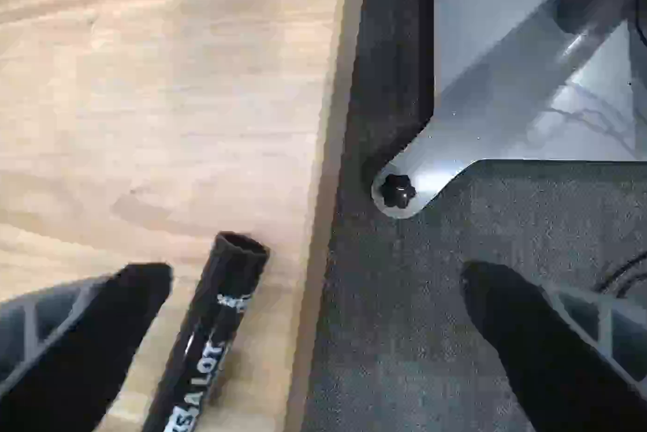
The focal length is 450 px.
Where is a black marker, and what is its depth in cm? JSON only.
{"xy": [187, 406], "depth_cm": 14.6}
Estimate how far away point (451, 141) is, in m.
0.791
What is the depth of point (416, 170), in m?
0.800
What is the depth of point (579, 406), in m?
0.068
